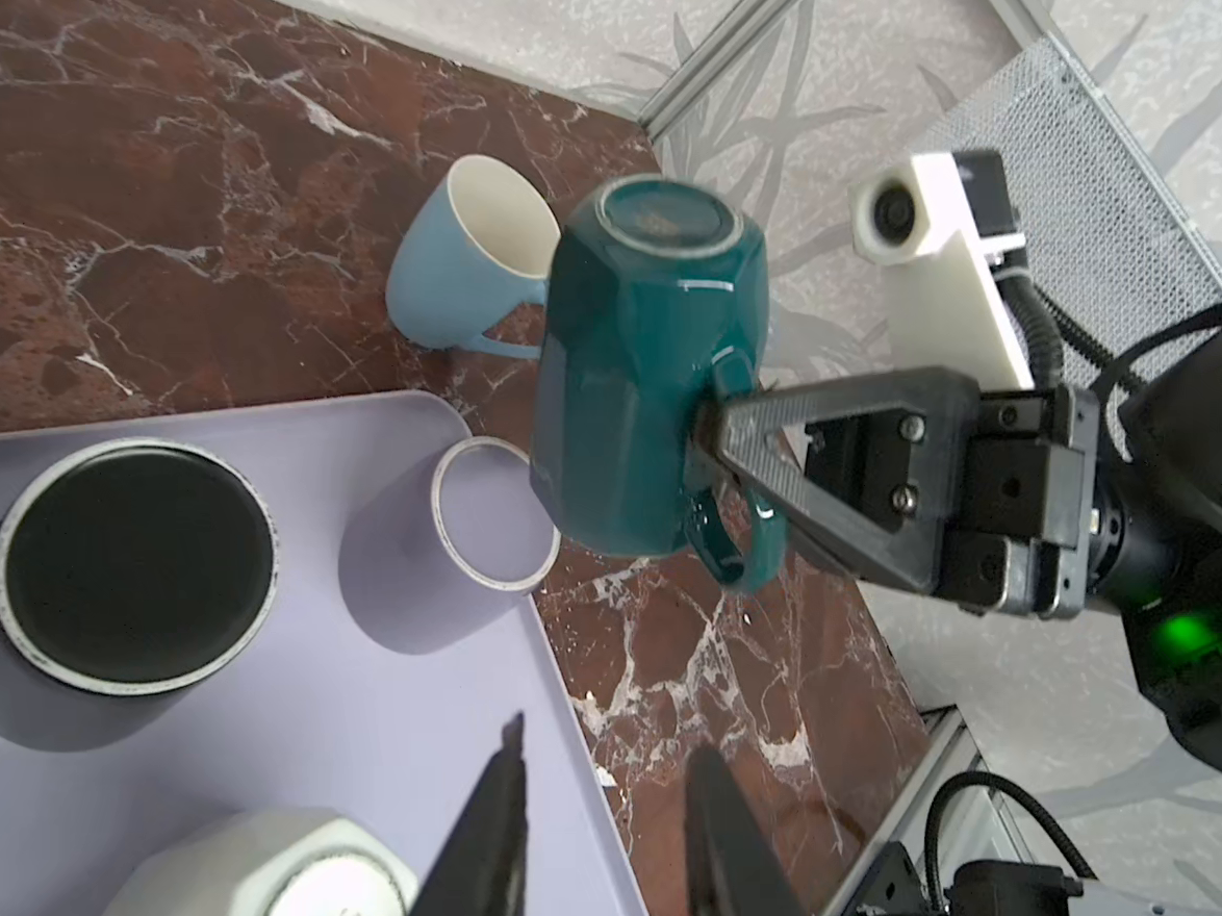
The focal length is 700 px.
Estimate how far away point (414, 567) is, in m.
0.323
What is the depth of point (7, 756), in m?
0.252
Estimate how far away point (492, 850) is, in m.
0.074
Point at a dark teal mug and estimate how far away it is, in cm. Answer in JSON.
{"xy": [661, 263], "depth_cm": 20.3}
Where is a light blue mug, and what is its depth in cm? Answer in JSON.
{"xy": [475, 254], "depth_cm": 39.5}
